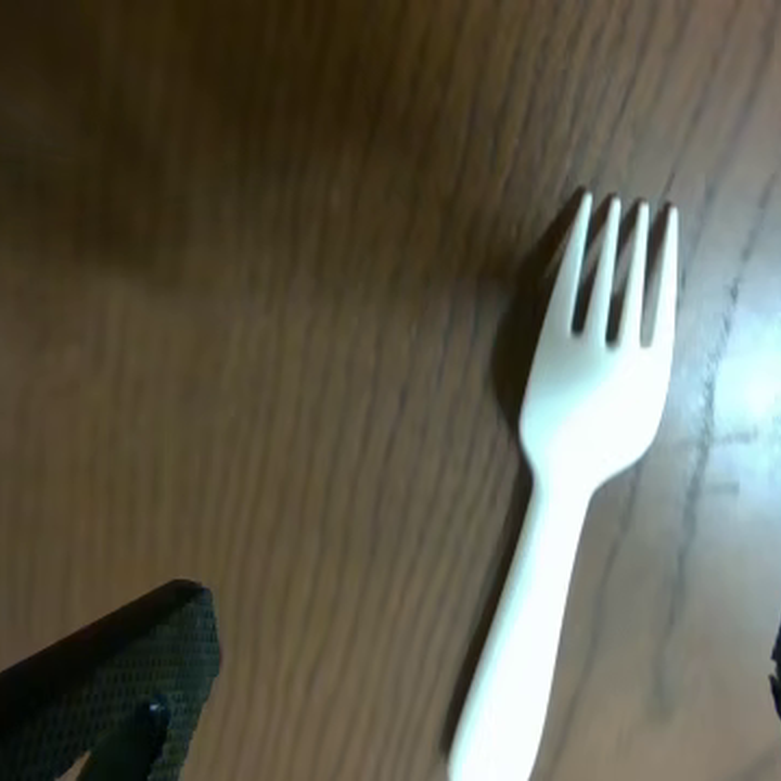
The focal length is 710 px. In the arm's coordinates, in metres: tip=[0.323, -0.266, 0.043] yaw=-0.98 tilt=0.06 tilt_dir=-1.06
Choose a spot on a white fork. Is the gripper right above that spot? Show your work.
White fork: pixel (589, 424)
Where the gripper would land: (474, 449)
Error right in the image: about 0.020 m
Error up in the image: about 0.012 m
Image right, in the arm's axes = (cos(yaw), sin(yaw)) = (cos(-0.98), sin(-0.98)) = (0.557, -0.830)
Image up, in the arm's axes = (-sin(yaw), cos(yaw)) = (0.830, 0.557)
Move = error right * image right + error up * image up = 0.020 * (0.557, -0.830) + 0.012 * (0.830, 0.557) = (0.021, -0.010) m
Goal = tip + move = (0.323, -0.266) + (0.021, -0.010) = (0.344, -0.276) m
Distance to move = sqrt(0.021^2 + (-0.010)^2) = 0.023 m
Lined up (within 0.02 m)? 0.023 >= 0.02, so no
